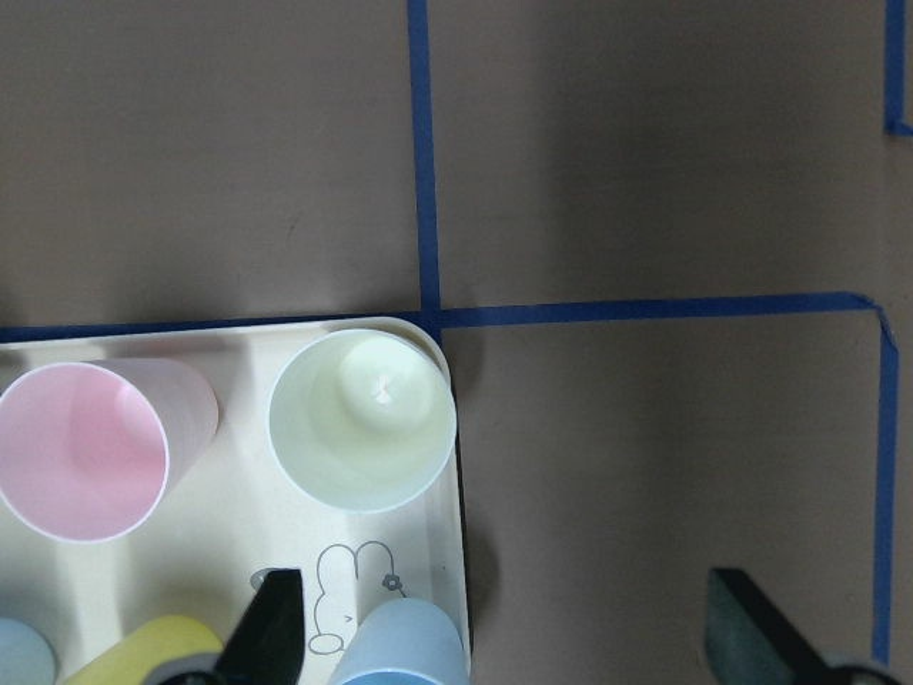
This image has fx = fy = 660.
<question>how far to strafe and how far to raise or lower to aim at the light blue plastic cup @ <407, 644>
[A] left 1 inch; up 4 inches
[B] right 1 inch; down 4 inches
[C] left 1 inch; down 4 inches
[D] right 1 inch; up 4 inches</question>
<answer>[C]</answer>
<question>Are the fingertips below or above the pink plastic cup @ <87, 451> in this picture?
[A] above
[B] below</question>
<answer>[B]</answer>
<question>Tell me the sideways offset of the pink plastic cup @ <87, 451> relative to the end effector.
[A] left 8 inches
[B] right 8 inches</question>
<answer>[A]</answer>
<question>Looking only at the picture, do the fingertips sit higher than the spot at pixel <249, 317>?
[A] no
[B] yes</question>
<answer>[A]</answer>
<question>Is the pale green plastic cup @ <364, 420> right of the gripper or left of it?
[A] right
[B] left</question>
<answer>[B]</answer>
